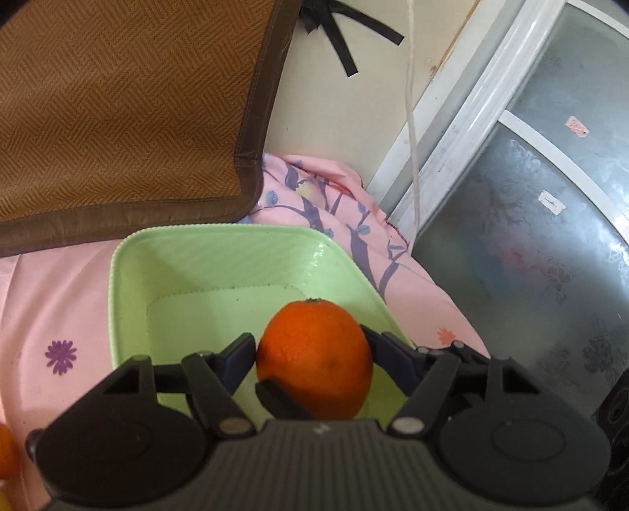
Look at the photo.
(1) What depth would a depth sensor at the camera report for the surface at column 381, row 404 (mm)?
Solution: 181 millimeters.
(2) Taking depth into account, what's the distance between the surface at column 265, row 267 and the surface at column 381, row 404 (mm)?
Solution: 137 millimeters.
(3) Camera distance of the surface at column 142, row 220 (mm)?
Solution: 234 millimeters.
(4) How much farther from the camera is the surface at column 264, row 154 than the surface at column 106, row 363 (mm)?
Solution: 196 millimeters.
(5) How far off is the surface at column 442, row 98 from whoever took this picture (mm)?
Solution: 381 millimeters.
(6) Please estimate how far the surface at column 442, row 98 lies from the surface at column 106, row 363. (Unit: mm)
Solution: 527 millimeters.
(7) what depth is the surface at column 247, row 288 at
(Unit: mm)
Solution: 233 millimeters.
(8) I need the actual distance from the surface at column 142, row 220 to the surface at column 264, row 154, not the on-screen one. (Unit: mm)
Solution: 170 millimeters.
